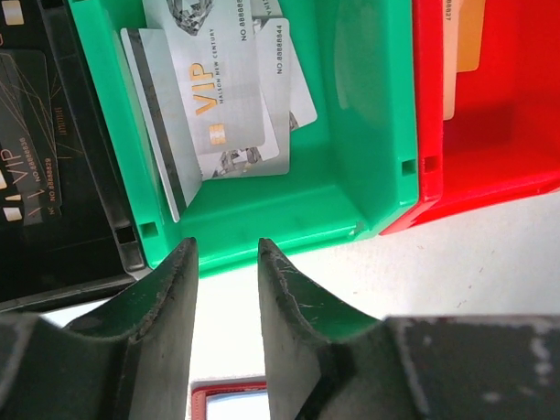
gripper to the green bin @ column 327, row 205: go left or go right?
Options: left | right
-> right
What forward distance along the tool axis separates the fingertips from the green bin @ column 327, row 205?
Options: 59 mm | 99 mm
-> 59 mm
